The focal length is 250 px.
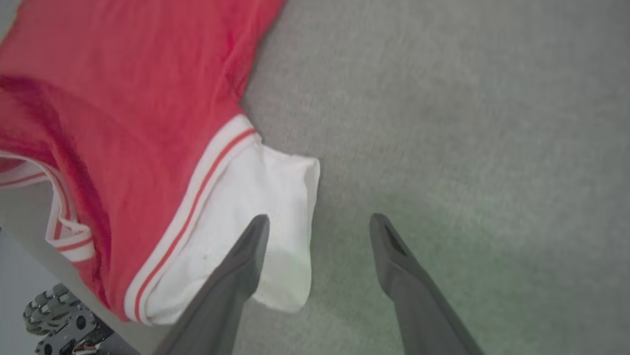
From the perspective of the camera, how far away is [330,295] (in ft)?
0.466

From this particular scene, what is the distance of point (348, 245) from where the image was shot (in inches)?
5.61

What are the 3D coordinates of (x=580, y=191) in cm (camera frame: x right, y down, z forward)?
(13.2, 0.7, 12.0)

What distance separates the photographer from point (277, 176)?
142 millimetres

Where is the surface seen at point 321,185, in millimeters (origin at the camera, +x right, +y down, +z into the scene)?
(4, 5, 150)

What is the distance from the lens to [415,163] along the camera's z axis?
140mm

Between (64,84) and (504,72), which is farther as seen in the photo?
(64,84)

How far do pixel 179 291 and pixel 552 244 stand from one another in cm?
20.0

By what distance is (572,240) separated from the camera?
0.389 ft

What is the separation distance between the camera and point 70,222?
0.523ft

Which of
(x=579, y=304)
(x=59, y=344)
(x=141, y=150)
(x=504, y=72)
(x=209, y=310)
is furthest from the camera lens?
(x=59, y=344)

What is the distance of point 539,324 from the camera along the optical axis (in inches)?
4.65

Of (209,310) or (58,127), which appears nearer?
(209,310)

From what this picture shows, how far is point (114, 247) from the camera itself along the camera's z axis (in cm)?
15.6

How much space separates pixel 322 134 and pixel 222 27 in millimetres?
98

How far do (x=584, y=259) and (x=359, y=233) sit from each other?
11.0 centimetres

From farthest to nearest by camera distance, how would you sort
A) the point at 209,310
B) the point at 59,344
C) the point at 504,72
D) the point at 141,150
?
the point at 59,344 > the point at 141,150 > the point at 504,72 > the point at 209,310

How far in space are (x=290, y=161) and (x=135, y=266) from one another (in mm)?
115

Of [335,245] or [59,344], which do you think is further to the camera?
[59,344]

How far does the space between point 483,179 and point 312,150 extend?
95 mm

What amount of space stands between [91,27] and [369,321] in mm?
290

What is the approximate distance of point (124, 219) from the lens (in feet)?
0.517

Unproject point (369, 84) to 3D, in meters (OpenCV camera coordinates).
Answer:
(0.033, -0.057, 0.154)
